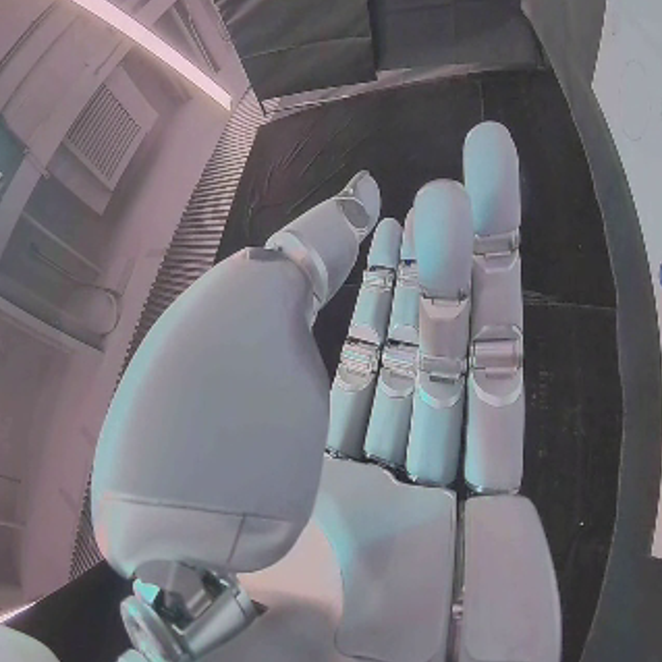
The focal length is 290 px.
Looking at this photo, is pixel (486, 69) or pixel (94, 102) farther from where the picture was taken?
pixel (94, 102)
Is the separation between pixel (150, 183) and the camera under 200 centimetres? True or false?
true
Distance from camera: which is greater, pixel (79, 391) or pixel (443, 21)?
pixel (79, 391)
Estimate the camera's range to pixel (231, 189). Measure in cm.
120.8 centimetres
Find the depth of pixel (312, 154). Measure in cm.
106.0 centimetres
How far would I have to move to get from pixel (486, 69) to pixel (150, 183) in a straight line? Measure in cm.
188.7 centimetres
